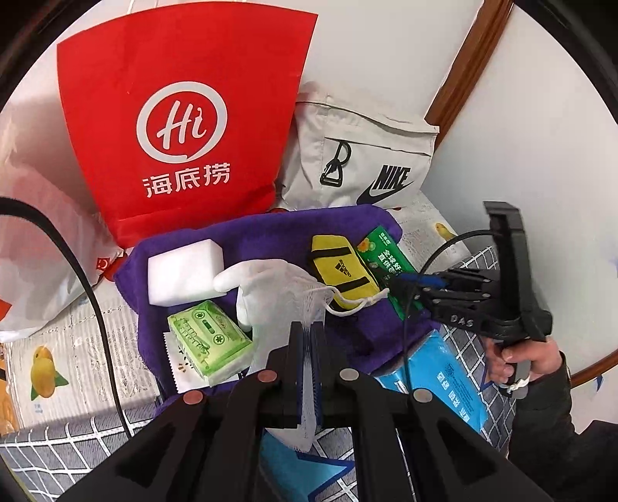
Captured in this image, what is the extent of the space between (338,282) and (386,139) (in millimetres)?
229

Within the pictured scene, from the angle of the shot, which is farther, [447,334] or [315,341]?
[447,334]

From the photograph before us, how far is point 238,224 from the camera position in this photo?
27.1cm

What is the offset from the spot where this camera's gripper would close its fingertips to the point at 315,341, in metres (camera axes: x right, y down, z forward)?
(0.005, -0.002, -0.028)

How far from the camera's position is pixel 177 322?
187mm

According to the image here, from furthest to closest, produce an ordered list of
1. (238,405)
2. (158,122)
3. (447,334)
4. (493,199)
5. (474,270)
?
(493,199)
(447,334)
(474,270)
(158,122)
(238,405)

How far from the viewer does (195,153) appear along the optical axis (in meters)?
0.194

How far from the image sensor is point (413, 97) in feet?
1.393

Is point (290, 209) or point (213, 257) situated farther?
point (290, 209)

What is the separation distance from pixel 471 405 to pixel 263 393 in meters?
0.266

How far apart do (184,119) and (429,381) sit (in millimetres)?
342

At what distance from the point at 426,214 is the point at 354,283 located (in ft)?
1.059

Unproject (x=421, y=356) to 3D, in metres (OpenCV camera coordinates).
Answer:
(0.121, 0.092, 0.214)

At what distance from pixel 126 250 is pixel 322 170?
28.2 cm

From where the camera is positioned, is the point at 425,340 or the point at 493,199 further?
the point at 493,199

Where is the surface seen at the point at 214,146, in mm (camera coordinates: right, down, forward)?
(-88, -118, 198)

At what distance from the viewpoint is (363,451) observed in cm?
4.6

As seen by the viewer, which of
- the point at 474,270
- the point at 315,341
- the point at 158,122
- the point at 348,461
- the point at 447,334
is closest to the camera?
the point at 315,341

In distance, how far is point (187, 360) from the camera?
0.183 metres

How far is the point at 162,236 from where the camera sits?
0.758 ft

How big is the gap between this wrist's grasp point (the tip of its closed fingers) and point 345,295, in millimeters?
144

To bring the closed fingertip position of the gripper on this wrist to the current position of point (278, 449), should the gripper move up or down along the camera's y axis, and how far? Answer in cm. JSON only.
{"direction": "down", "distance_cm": 14.2}

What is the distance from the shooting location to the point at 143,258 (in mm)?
215

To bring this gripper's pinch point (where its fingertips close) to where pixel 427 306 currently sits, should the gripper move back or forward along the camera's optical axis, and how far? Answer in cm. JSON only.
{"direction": "forward", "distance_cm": 6.7}

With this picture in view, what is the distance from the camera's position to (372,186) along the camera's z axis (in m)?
0.332

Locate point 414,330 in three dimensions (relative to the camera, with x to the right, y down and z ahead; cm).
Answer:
(13.2, 7.5, 25.8)

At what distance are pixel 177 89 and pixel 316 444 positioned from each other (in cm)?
34.9
